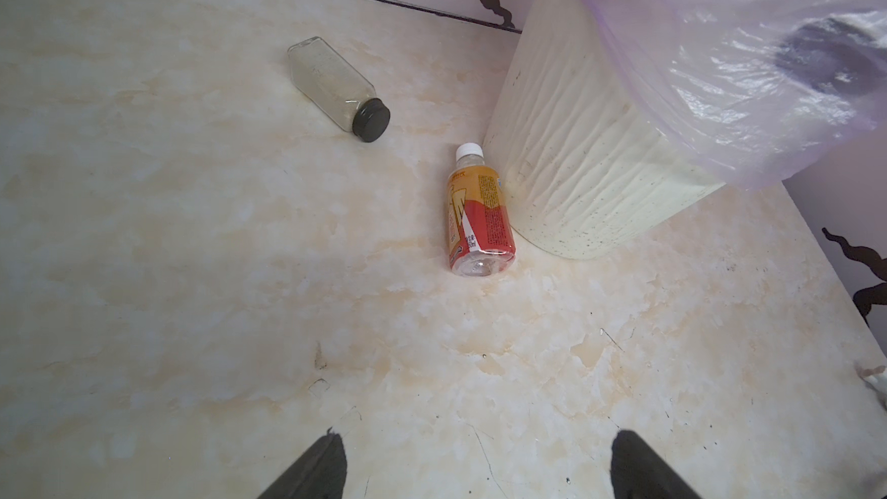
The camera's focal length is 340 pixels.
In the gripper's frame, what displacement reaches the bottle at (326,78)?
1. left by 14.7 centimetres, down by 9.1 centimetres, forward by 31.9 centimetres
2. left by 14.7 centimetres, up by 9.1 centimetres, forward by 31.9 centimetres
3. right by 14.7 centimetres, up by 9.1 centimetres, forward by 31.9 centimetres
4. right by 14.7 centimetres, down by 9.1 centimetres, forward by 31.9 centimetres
2
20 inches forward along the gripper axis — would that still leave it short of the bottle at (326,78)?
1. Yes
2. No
2
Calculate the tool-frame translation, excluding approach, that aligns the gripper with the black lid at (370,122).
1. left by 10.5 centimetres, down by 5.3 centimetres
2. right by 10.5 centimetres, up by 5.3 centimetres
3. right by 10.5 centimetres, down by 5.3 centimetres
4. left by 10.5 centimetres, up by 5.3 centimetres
4
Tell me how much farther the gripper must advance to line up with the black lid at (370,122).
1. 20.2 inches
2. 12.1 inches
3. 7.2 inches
2
